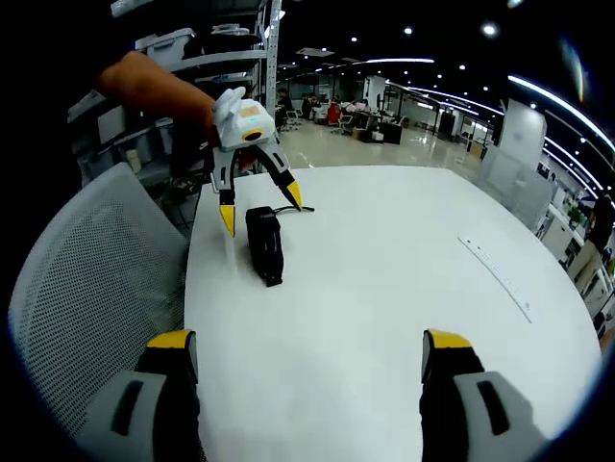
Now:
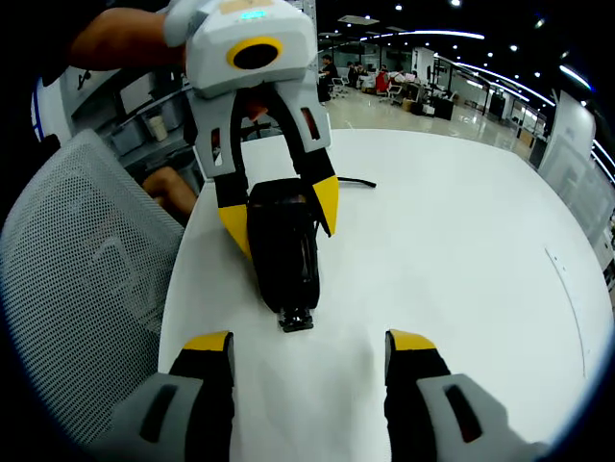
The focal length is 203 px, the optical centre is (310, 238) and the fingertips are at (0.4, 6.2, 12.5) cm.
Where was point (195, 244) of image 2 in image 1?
[200, 246]
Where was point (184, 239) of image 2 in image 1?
[191, 245]
